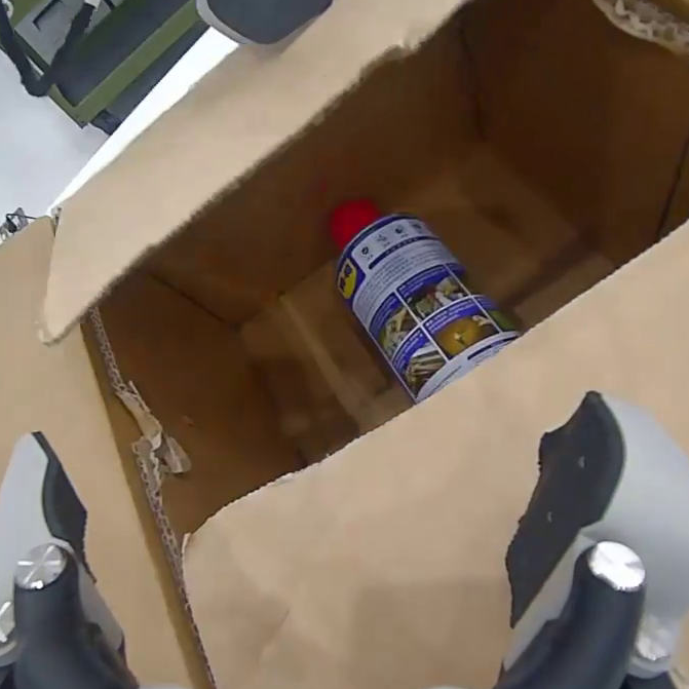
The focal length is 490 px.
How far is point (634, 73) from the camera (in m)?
0.17
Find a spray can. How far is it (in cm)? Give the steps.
Position in the image: (399, 280)
Opposite edges: (358, 319), (452, 255)
Apparent size = sqrt((452 - 358)^2 + (319 - 255)^2) = 114 px
Real size ≈ 6.6 cm
Depth = focal length * real size / apparent size = 490 * 6.6 / 114 = 28.4 cm
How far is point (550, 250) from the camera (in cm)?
29.2
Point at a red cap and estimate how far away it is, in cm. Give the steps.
Position in the image: (349, 217)
Opposite edges: (332, 235), (371, 201)
Apparent size = sqrt((371 - 332)^2 + (235 - 201)^2) = 52 px
Real size ≈ 3.4 cm
Depth = focal length * real size / apparent size = 490 * 3.4 / 52 = 32.0 cm
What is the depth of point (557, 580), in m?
0.07
